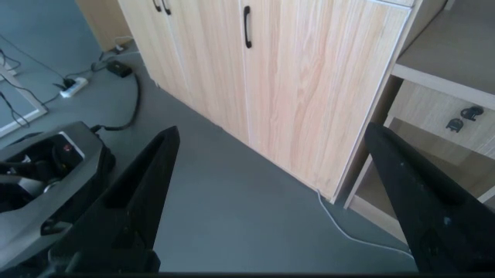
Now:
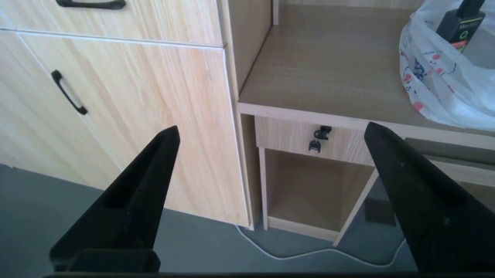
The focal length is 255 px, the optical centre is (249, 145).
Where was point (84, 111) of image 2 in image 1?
[249, 45]
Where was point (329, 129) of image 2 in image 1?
[481, 111]
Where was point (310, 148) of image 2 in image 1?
[448, 126]
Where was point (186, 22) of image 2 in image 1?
out of view
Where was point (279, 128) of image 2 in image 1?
[423, 99]
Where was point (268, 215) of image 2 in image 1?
[356, 193]
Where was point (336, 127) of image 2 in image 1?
[491, 109]
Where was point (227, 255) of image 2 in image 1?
[303, 214]
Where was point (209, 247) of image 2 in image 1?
[289, 201]
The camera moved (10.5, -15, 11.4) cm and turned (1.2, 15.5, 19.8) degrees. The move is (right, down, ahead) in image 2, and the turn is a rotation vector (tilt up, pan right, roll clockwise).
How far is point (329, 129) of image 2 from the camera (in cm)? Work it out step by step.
In image 1: (481, 111)
Lens distortion: small
Corrected for the turn = (481, 111) rotated by (-1.2, -15.5, -19.8) degrees = (359, 68)
Parallax in y = 68 - 129 = -61 px
Pixels from centre = 68 - 145 = -77 px
Depth = (focal length · move down - pixels from centre · move ahead) / parallax = (255 · (-15) - (-77) · 11.4) / (-61) = (-3825 - (-877.8)) / (-61) = -2947.2 / (-61) = 48.3 cm
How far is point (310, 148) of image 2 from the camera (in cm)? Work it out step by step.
In image 1: (448, 126)
Lens distortion: small
Corrected for the turn = (448, 126) rotated by (-1.2, -15.5, -19.8) degrees = (341, 88)
Parallax in y = 88 - 148 = -60 px
Pixels from centre = 88 - 145 = -57 px
Depth = (focal length · move down - pixels from centre · move ahead) / parallax = (255 · (-15) - (-57) · 11.4) / (-60) = (-3825 - (-649.8)) / (-60) = -3175.2 / (-60) = 52.9 cm
